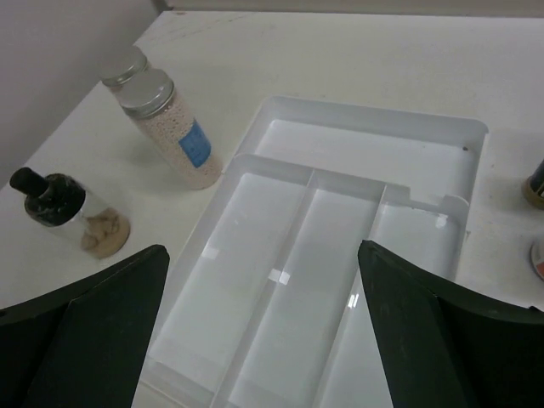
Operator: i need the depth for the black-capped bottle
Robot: 0.353 meters, roughly.
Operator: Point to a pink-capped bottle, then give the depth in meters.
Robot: No pink-capped bottle in view, so I can't say.
